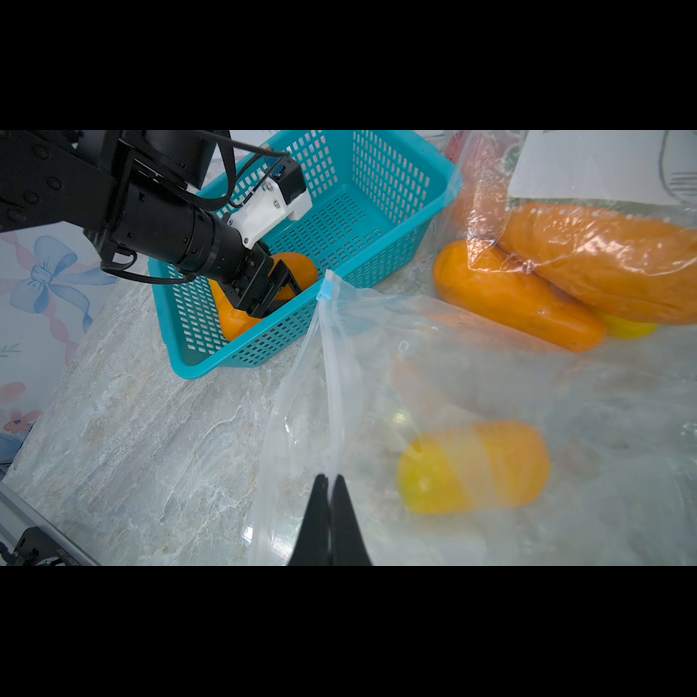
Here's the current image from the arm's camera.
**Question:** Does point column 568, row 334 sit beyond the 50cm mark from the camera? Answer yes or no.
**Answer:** No.

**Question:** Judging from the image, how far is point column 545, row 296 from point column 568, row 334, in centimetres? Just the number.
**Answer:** 4

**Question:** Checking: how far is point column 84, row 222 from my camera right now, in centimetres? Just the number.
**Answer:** 15

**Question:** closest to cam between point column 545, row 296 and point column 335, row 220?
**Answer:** point column 545, row 296

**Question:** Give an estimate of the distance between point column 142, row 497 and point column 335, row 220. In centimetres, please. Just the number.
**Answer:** 48

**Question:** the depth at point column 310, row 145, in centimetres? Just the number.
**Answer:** 37

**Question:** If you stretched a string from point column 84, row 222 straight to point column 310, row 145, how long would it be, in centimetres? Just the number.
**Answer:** 33

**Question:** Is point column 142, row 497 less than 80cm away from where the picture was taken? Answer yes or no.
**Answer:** Yes.

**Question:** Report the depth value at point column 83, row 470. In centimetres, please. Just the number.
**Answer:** 38

